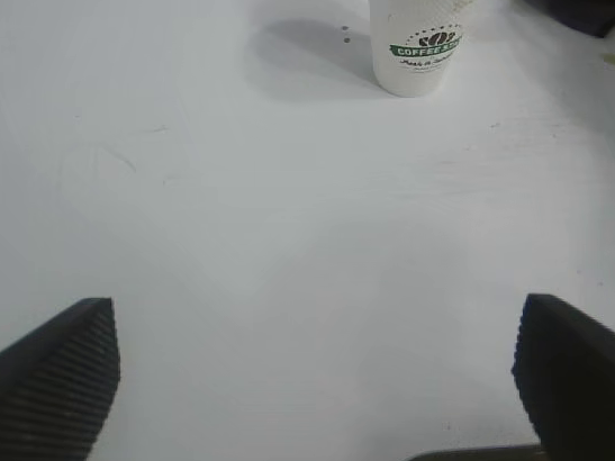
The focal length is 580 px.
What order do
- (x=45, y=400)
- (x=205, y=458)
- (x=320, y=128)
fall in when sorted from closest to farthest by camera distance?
1. (x=45, y=400)
2. (x=205, y=458)
3. (x=320, y=128)

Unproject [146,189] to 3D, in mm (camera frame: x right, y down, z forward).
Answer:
(-113, -29, 413)

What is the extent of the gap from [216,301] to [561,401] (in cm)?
28.9

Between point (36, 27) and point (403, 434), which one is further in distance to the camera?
point (36, 27)

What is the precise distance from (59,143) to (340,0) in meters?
0.26

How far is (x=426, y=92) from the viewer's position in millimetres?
441

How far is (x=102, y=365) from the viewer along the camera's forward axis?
0.385 feet

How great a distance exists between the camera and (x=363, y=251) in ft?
1.27

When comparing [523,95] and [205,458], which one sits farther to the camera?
[523,95]

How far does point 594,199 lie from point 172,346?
0.981ft

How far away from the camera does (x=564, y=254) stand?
0.38 meters

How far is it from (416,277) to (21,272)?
10.14 inches

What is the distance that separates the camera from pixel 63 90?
452mm

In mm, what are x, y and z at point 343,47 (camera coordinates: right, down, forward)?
(29, -149, 466)

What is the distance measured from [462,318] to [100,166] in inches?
10.71

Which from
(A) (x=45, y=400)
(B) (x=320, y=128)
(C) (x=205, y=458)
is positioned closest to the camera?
(A) (x=45, y=400)

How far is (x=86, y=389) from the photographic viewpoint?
11.0 centimetres

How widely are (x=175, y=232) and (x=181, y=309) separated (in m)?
0.06

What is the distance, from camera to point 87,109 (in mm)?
444

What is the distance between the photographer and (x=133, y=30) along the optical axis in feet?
1.57

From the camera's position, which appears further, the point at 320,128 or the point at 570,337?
the point at 320,128

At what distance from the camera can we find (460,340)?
0.36 meters

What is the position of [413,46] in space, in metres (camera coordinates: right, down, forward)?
(0.070, -0.122, 0.380)
